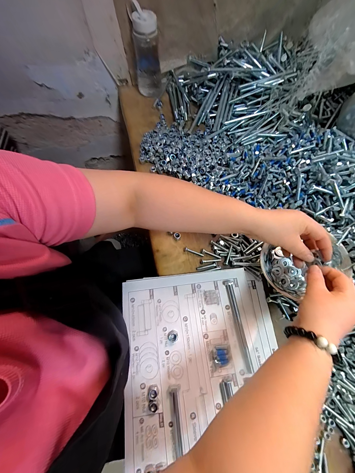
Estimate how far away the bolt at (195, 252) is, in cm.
39.7
